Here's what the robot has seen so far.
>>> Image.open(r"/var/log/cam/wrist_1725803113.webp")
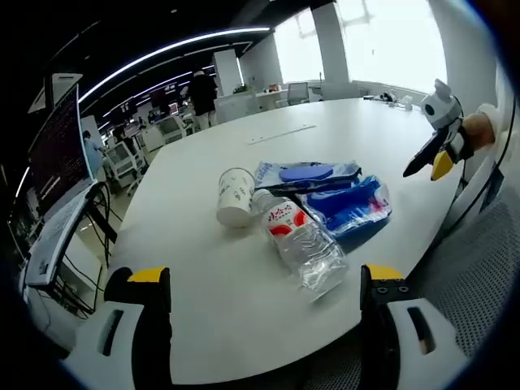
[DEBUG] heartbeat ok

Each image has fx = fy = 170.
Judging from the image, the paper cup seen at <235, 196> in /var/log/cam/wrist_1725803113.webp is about 10 cm long.
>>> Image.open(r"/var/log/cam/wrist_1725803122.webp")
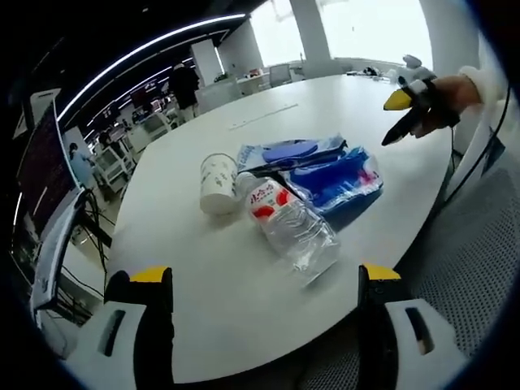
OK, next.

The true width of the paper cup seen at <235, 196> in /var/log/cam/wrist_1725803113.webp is 5 cm.
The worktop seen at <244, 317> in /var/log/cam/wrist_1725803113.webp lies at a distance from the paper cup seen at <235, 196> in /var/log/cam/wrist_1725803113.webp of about 17 cm.
